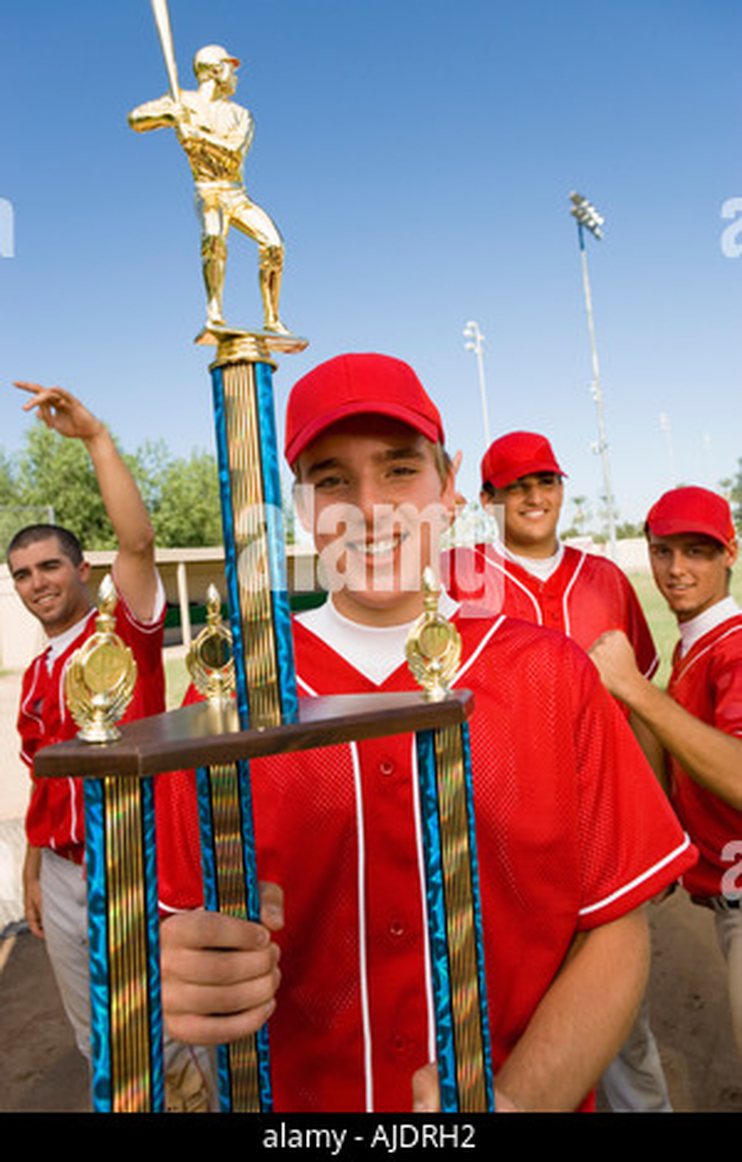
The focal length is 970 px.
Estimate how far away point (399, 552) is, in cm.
100.2
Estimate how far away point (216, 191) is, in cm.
79.9
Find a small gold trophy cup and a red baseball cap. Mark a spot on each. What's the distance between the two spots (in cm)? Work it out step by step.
Small gold trophy cup: pixel (102, 676), depth ≈ 72.5 cm
Red baseball cap: pixel (357, 399), depth ≈ 95.2 cm
Offset in the image plane ≈ 31.1 cm
Depth offset = 95.2 − 72.5 = 22.7 cm
Straight-line distance = √(offset in the image plane² + depth offset²) = √(31.1² + 22.7²) = 38.5 cm
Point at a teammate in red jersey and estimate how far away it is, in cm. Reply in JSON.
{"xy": [369, 809], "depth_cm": 98.9}
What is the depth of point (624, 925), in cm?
97.5
